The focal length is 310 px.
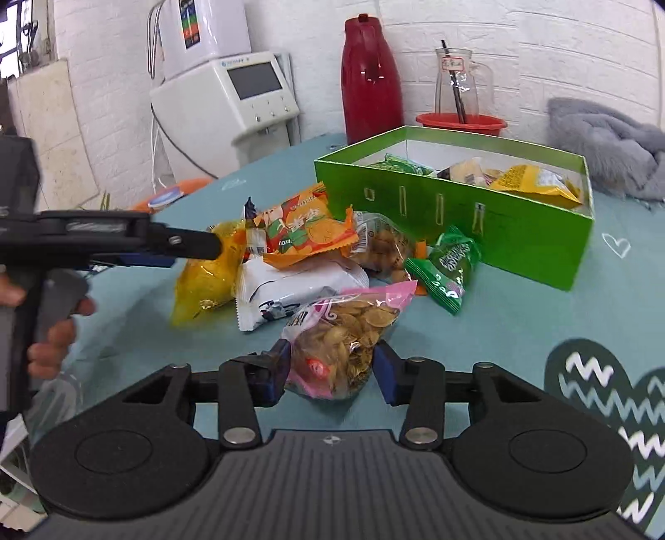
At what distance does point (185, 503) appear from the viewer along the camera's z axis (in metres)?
0.04

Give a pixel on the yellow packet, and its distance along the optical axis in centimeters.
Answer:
(204, 278), 22.7 centimeters

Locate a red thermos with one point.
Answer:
[372,79]

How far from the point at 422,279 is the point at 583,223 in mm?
134

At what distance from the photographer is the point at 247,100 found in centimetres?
67.6

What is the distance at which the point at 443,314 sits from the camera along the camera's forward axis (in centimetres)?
21.2

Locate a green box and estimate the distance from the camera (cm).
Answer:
[499,208], 21.3 cm

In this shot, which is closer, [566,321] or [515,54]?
[566,321]

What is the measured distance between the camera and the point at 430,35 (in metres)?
0.53

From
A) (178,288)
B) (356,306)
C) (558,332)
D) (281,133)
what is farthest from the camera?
(281,133)

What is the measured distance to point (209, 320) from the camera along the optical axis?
0.790 feet

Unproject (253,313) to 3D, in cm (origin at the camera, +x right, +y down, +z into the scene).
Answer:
(-5.9, 3.2, 22.3)

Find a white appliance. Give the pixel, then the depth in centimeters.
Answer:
(233, 100), 64.8 centimeters

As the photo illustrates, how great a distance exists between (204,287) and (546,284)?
279mm

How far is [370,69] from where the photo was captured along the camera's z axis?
53.4 centimetres

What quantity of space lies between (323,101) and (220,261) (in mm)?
723

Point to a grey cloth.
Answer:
[603,146]

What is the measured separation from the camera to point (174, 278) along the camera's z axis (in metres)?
0.30

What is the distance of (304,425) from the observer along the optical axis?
0.520 ft

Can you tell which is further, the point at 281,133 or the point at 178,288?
the point at 281,133

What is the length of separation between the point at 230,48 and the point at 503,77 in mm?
682

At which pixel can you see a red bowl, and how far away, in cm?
[485,126], 45.6 cm

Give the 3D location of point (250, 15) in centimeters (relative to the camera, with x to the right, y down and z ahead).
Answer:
(-25.7, -79.6, 69.8)
